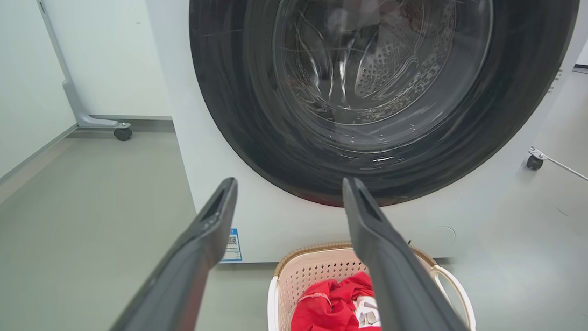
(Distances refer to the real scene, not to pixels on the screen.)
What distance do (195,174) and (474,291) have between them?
669 millimetres

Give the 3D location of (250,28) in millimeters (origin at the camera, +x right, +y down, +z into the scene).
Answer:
(-51, -163, 316)

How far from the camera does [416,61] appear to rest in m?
0.407

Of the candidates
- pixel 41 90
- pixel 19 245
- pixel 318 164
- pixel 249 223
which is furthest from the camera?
pixel 41 90

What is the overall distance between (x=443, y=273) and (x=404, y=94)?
31.6 cm

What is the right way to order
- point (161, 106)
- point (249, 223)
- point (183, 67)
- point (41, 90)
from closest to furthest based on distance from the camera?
point (183, 67) < point (249, 223) < point (41, 90) < point (161, 106)

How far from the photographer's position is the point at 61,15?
2.813 feet

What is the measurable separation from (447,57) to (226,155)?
1.220 ft

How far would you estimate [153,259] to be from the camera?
24.40 inches

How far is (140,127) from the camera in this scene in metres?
1.171

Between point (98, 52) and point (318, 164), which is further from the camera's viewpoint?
point (98, 52)

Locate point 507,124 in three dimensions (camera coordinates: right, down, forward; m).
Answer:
(0.330, -0.063, 0.404)

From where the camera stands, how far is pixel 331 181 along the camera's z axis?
434 mm

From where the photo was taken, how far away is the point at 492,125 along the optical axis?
1.341 feet

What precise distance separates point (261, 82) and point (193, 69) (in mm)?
87

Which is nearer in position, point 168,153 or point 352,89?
point 352,89

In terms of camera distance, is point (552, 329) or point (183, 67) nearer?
point (183, 67)

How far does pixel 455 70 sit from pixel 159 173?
908mm

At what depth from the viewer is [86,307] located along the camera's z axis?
51.3cm

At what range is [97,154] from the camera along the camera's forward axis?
100.8 cm

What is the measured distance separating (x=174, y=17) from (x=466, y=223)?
0.635 m

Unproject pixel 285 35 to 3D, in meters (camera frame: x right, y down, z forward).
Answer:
(-0.010, -0.166, 0.342)

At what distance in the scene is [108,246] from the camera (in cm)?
64.9
